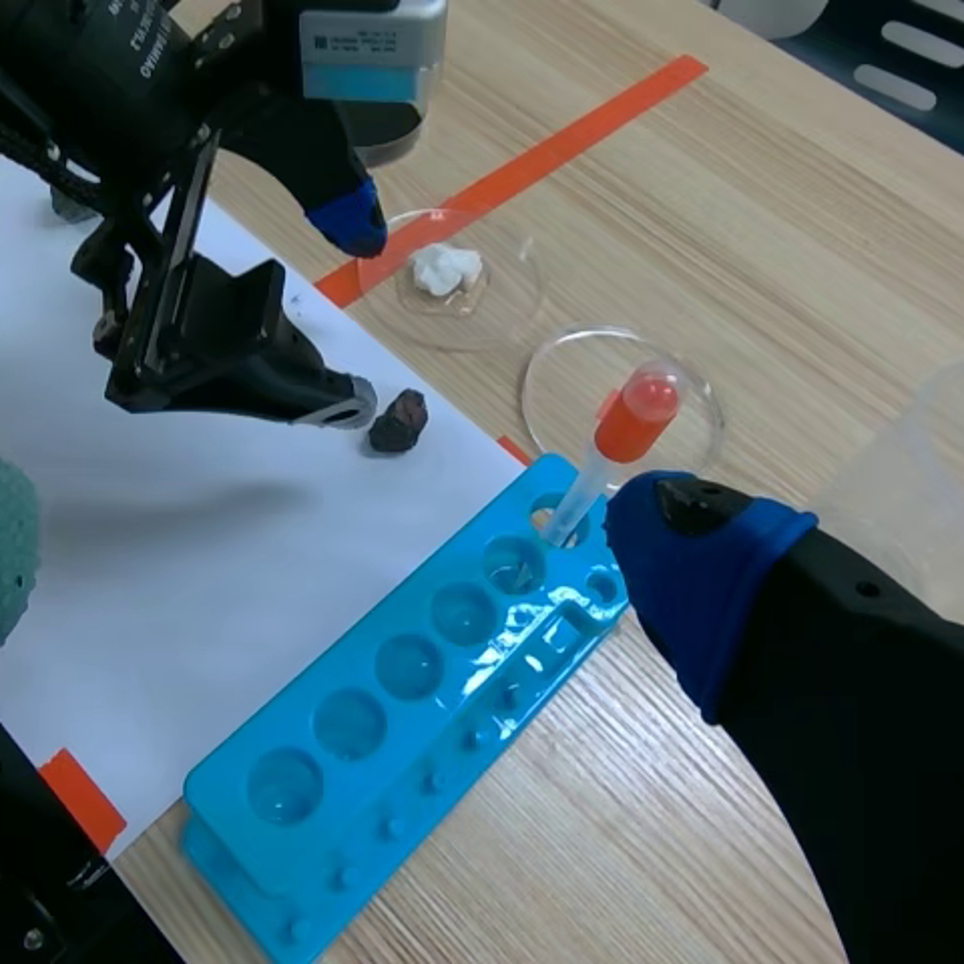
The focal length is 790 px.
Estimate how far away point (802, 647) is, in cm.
8.4
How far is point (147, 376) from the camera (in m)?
0.206
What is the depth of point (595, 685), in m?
0.293
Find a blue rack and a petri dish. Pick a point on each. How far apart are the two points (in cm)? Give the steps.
Blue rack: pixel (314, 802), depth: about 23.9 cm
Petri dish: pixel (478, 320), depth: about 37.3 cm
Gap in the image plane: about 18.5 cm
Depth gap = 37.3 - 23.9 = 13.4 cm
Distance = sqrt(gap in the image plane^2 + depth gap^2) = sqrt(18.5^2 + 13.4^2) = 22.8 cm
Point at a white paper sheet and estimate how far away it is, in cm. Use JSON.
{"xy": [215, 547], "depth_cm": 30.1}
